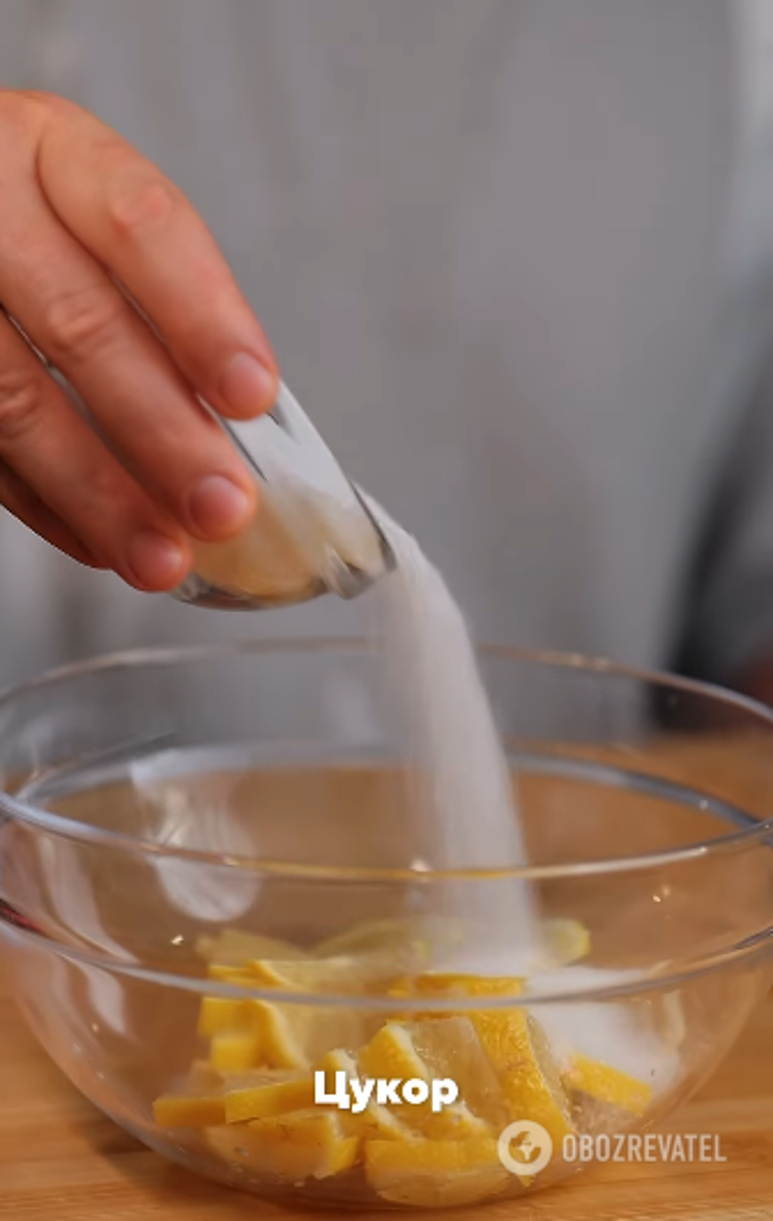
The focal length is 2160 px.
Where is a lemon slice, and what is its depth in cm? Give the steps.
Pixel: (435, 1171)
Endpoints: (366, 1169), (511, 1178)
Span in the image = √((511 − 366)² + (1178 − 1169)²) = 145 px
Real span ≈ 2.9 cm
Distance from the camera = focal length × real span ÷ span in the image = 2160 × 2.9 ÷ 145 = 43.2 cm
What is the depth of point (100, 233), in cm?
46.5
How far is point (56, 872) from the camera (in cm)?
44.9
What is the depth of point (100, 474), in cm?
48.9
